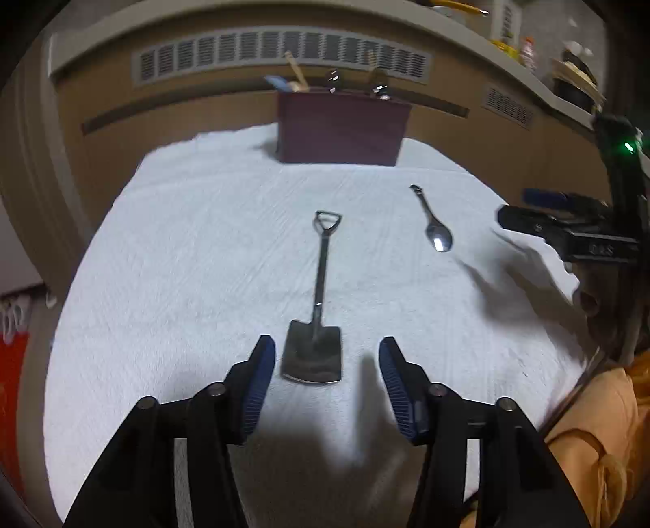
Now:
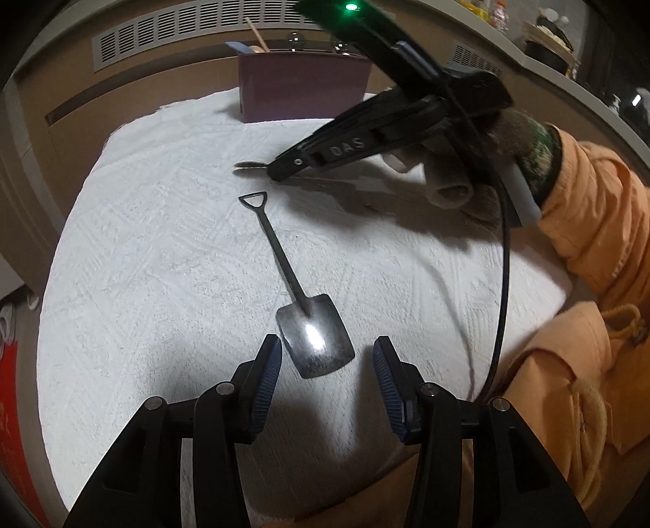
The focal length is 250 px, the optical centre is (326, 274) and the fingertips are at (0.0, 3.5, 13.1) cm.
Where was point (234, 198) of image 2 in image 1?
[266, 249]
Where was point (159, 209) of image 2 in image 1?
[188, 249]
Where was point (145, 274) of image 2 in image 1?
[168, 318]
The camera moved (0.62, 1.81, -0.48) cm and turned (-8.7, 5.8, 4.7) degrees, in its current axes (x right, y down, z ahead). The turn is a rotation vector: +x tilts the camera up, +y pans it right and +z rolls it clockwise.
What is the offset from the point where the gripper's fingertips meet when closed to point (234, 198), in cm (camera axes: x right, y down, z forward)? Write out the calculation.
Same point in image 1: (266, 249)
Lens distortion: too large to triangulate
Depth by eye ~ 18.9 cm
Right of the camera ~ -7.6 cm
Down from the camera ~ -6.3 cm
From the fingertips = (right, down, depth) - fingertips = (-7.6, -6.3, 18.9) - (0.0, 3.5, 13.1) = (-7.6, -9.8, 5.8) cm
Is that point where the fingertips would close? no
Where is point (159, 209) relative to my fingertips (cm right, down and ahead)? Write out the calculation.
Same point in image 1: (188, 249)
Lens distortion: too large to triangulate
Depth by eye ~ 17.3 cm
Right of the camera ~ -14.2 cm
Down from the camera ~ -5.6 cm
From the fingertips = (right, down, depth) - fingertips = (-14.2, -5.6, 17.3) - (0.0, 3.5, 13.1) = (-14.2, -9.1, 4.2) cm
Is that point where the fingertips would close? no
